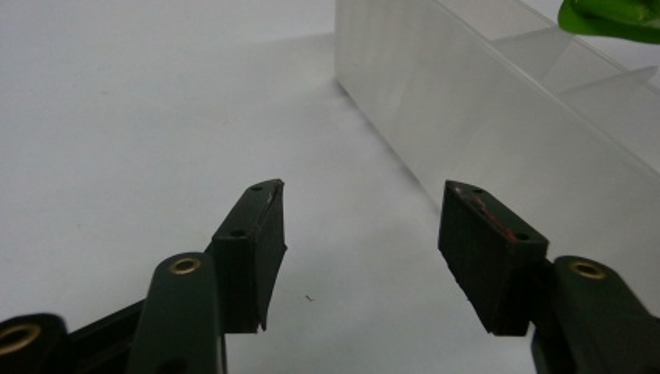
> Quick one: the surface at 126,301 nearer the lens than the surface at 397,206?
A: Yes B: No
A
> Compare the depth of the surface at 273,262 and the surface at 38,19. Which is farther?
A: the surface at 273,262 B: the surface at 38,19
B
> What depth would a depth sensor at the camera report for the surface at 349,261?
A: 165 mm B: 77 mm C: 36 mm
A
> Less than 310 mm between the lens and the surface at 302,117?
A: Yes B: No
A
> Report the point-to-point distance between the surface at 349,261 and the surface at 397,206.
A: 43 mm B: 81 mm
A
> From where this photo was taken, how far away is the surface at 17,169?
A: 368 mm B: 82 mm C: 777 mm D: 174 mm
D
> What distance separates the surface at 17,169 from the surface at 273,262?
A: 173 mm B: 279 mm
A
